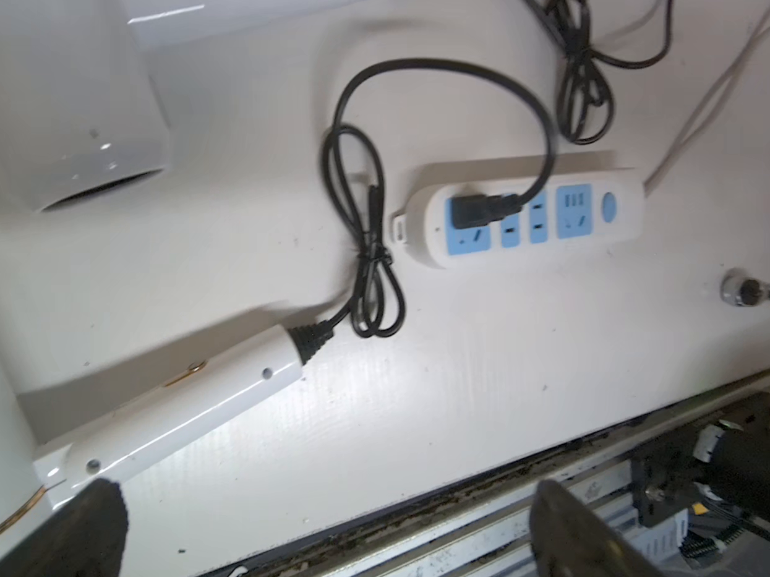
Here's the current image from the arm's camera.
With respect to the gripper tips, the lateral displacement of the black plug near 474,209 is 92 millimetres right.
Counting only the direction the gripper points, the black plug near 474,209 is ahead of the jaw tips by 179 millimetres.
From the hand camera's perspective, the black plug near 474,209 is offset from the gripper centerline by 3 millimetres up.
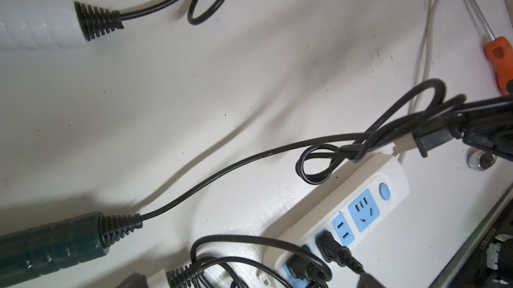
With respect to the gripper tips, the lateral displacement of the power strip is 108 millimetres right.
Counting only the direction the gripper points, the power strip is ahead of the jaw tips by 124 millimetres.
